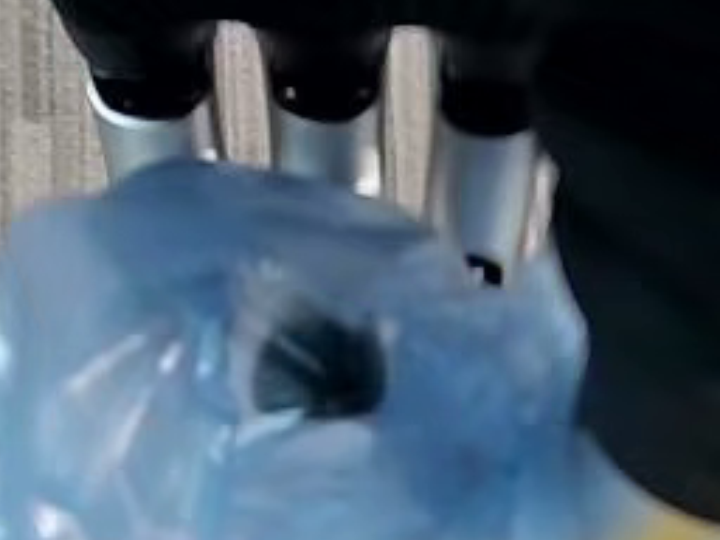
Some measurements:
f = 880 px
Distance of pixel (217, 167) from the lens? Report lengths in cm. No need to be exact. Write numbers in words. Thirteen centimetres.
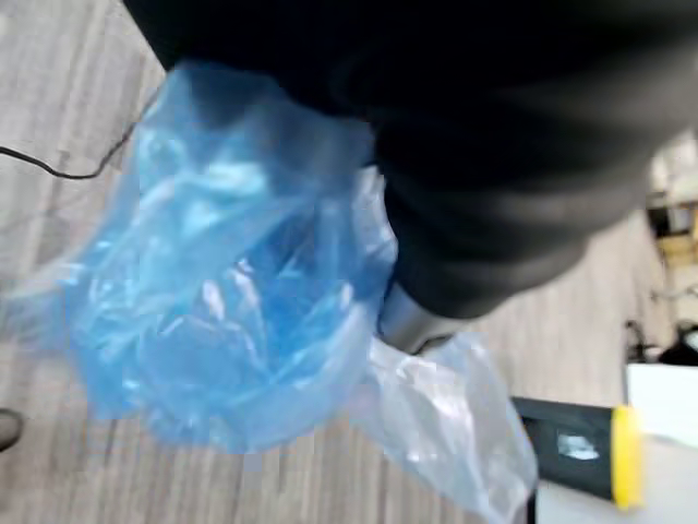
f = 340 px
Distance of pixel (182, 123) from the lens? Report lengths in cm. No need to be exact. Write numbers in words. Eight centimetres.
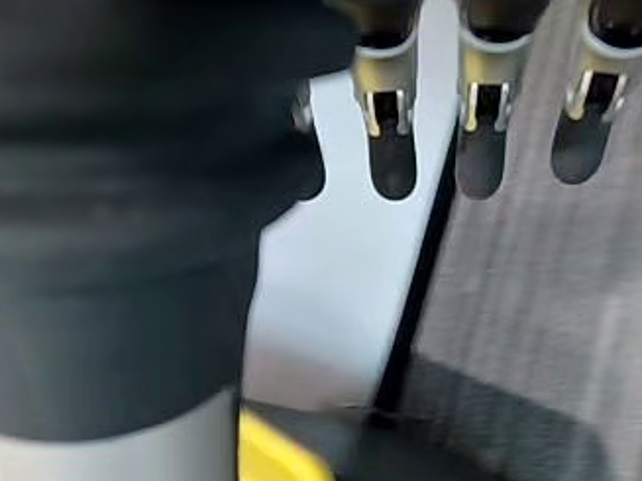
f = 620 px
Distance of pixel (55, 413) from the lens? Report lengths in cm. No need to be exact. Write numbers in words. Six centimetres.
